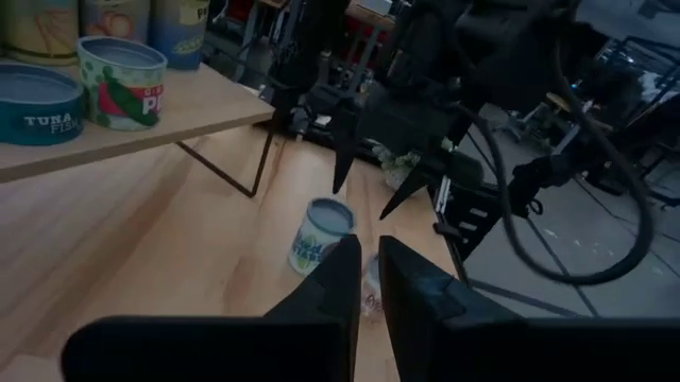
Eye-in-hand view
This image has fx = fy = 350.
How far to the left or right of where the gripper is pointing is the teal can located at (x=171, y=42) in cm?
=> left: 21.5 cm
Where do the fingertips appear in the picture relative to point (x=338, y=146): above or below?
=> below
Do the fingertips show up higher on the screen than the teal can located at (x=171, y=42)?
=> no
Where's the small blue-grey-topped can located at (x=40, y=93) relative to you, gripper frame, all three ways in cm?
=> left: 22.3 cm, up: 4.0 cm and forward: 15.2 cm
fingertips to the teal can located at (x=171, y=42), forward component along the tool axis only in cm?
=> about 34.7 cm
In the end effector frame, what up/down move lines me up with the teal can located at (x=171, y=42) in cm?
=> up: 8.6 cm
